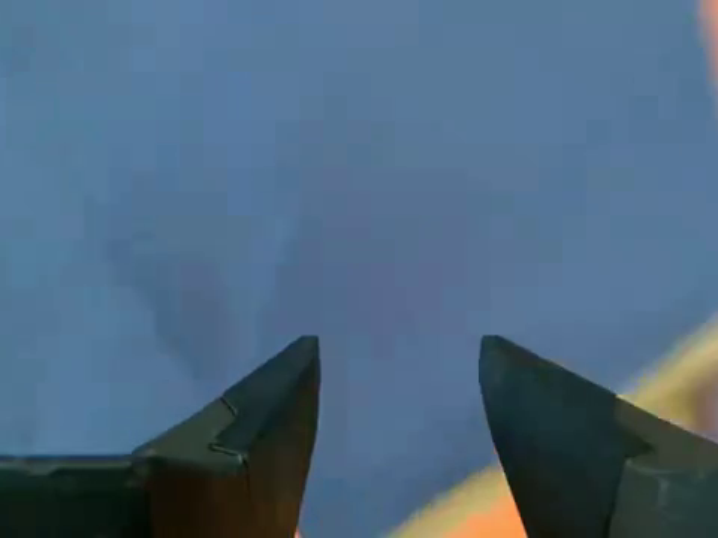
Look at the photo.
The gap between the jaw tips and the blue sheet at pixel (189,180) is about 88 mm.
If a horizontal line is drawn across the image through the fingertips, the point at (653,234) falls above it.
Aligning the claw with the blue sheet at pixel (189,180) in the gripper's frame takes 61 mm left and 31 mm up.
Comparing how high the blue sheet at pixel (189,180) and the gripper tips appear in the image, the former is higher.
